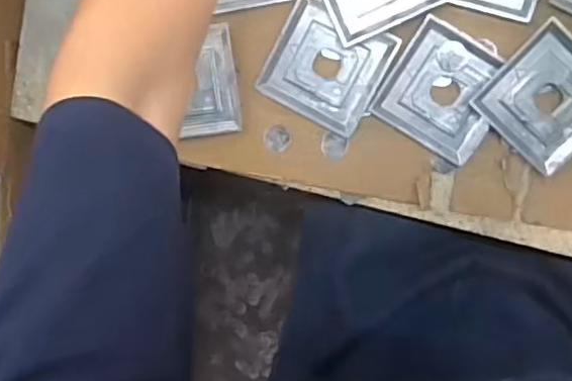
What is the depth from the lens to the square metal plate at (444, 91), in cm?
48.5
